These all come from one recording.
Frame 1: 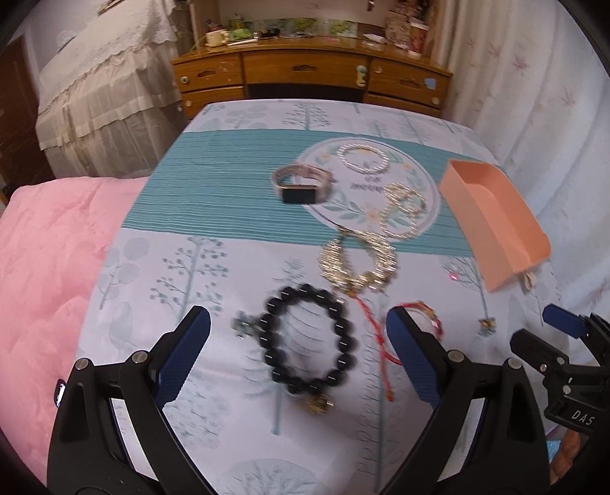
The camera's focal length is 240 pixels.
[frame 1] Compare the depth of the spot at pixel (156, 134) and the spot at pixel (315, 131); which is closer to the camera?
the spot at pixel (315, 131)
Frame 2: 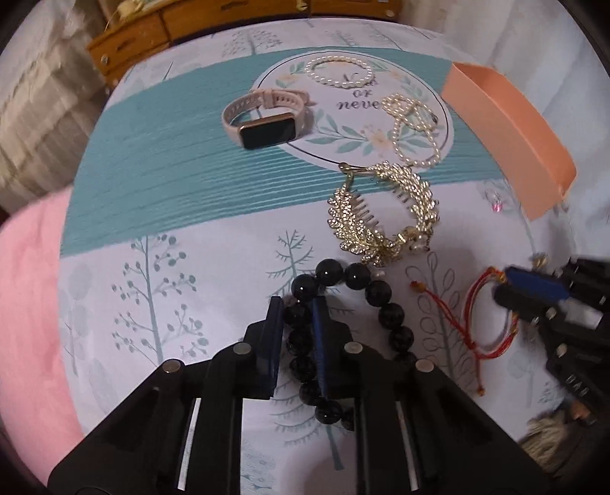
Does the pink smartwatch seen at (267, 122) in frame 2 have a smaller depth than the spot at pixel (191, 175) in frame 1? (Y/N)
Y
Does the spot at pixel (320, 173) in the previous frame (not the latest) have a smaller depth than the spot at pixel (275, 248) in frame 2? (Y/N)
N
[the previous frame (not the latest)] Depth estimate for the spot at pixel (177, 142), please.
36.6 cm
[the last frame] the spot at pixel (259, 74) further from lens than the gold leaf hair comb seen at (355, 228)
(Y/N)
Y
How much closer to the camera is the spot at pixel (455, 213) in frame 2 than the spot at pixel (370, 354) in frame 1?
3.0 cm
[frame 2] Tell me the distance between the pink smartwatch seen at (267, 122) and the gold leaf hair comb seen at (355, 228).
9.4 cm
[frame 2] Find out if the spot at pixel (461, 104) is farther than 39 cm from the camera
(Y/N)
N
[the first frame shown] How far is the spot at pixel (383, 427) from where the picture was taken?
13.7 cm
